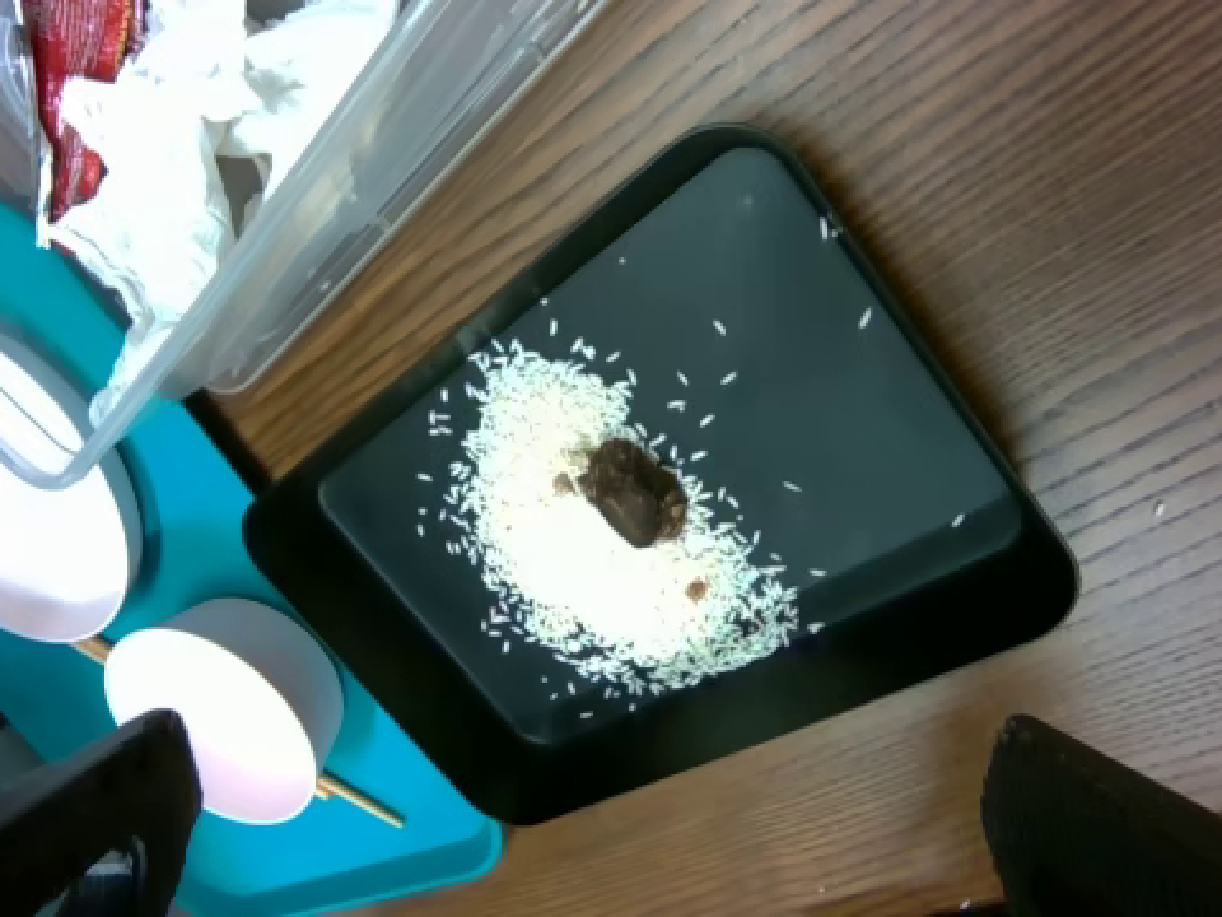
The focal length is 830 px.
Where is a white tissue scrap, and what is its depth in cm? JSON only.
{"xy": [314, 52], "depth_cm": 26.1}
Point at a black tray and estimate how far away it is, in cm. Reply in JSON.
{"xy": [709, 245], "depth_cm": 27.3}
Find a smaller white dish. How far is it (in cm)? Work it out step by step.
Position in the image: (227, 666)
Edges: (161, 627), (316, 778)
Span in pixels = √((316 - 161)² + (778 - 627)²) = 216 px
True span ≈ 10.0 cm
Depth = focal length × true span / span in pixels = 830 × 10.0 / 216 = 38.4 cm
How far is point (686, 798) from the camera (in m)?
0.389
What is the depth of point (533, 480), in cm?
33.0
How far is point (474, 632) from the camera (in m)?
0.380
